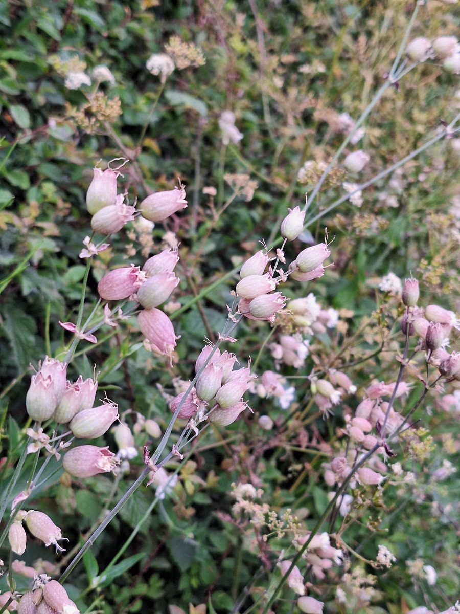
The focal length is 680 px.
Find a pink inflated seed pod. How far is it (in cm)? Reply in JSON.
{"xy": [89, 461], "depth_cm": 19.0}
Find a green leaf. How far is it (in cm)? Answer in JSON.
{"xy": [117, 570], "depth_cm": 23.5}
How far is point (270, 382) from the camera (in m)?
0.322
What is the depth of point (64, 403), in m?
0.187
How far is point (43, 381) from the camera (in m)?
0.180
